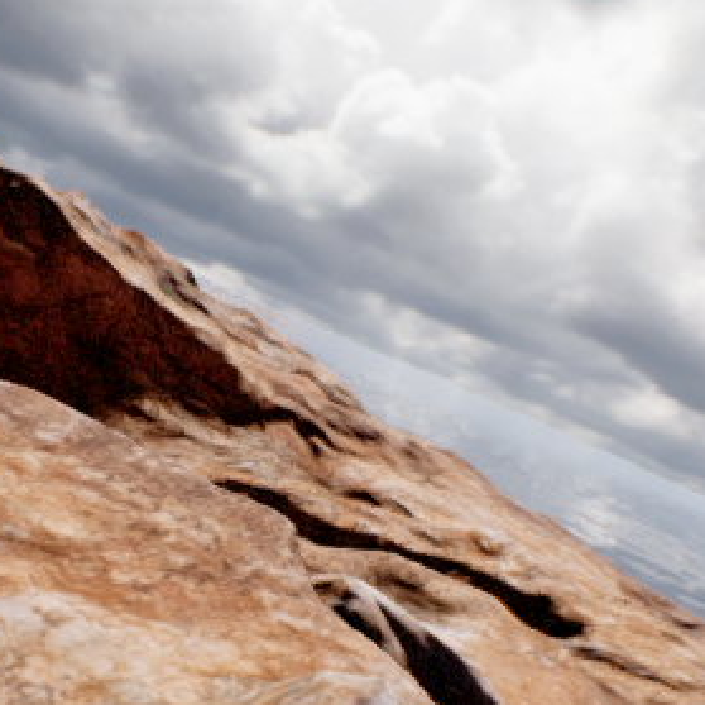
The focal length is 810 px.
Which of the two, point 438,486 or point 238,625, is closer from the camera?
point 238,625

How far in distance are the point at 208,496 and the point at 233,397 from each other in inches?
736

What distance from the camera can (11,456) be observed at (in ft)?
69.9

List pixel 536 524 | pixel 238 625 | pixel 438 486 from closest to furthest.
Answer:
pixel 238 625 → pixel 438 486 → pixel 536 524

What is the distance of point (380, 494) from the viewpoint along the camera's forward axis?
139 ft

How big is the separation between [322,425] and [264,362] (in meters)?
12.7

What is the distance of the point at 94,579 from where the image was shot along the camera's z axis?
1778cm

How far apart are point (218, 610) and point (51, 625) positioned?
457 cm

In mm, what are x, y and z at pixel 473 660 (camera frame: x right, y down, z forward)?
(3228, 8403, 21651)

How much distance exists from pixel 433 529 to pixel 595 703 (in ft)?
47.4

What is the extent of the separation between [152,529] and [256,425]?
21.8m

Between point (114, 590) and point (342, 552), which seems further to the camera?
point (342, 552)

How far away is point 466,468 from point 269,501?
22495 millimetres

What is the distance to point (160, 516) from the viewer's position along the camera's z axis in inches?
848

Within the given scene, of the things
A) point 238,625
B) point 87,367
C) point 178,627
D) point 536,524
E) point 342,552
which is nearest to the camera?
point 178,627

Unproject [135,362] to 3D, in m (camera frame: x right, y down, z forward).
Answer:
(-10.83, 0.59, 39.32)

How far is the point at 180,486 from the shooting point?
2365 cm

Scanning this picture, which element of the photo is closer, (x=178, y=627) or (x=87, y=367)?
(x=178, y=627)

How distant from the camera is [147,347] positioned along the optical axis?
1562 inches

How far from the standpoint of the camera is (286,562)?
72.0ft

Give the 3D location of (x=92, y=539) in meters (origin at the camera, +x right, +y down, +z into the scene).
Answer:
(-6.58, 4.73, 19.23)

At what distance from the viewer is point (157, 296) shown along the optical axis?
4019 centimetres

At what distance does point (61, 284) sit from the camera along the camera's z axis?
125 feet
